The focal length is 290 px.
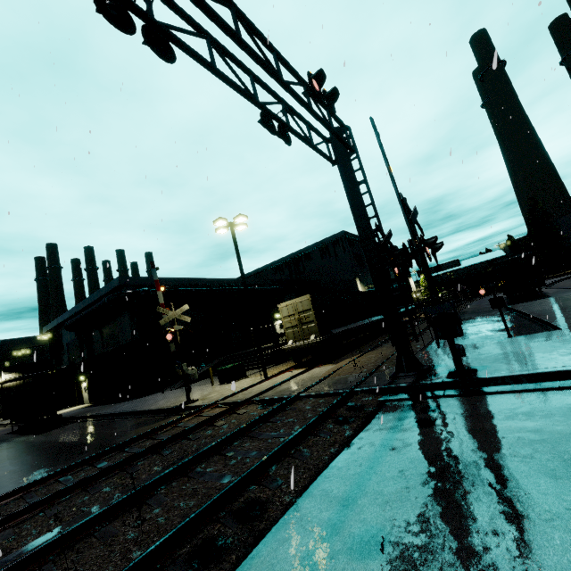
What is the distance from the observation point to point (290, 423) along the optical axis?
7.70m

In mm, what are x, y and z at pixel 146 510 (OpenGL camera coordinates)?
(-2411, -3914, -4961)

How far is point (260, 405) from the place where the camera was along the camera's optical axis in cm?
1086

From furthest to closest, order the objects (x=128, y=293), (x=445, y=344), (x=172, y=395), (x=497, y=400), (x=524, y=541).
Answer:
(x=128, y=293) → (x=172, y=395) → (x=445, y=344) → (x=497, y=400) → (x=524, y=541)

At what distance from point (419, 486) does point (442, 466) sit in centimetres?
60

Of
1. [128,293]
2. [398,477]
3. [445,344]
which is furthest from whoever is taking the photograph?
[128,293]

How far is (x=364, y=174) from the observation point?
10336mm

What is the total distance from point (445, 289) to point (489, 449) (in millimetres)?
81510

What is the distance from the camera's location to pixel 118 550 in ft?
13.2

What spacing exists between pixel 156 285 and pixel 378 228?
37.5ft

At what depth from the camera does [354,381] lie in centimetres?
1005

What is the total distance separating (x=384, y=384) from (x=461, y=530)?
576cm

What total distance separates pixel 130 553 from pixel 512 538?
463 centimetres

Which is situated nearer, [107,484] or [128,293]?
[107,484]

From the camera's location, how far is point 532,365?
6961 millimetres

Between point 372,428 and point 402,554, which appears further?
point 372,428

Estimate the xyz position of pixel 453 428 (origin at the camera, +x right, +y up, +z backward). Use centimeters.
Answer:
(314, -267, -533)

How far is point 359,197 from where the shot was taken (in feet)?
32.5

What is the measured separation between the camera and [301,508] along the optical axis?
161 inches

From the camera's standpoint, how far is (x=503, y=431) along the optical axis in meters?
4.80

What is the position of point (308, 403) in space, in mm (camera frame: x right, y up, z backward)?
(727, -3778, -9125)

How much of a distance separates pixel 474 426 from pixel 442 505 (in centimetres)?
232
